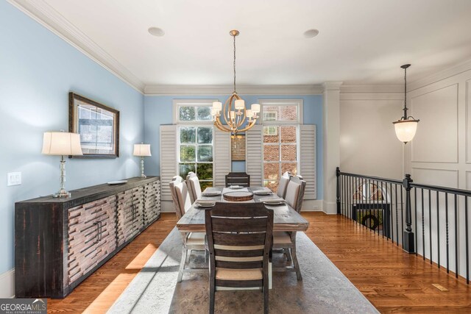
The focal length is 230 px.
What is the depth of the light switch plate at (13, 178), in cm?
209.4
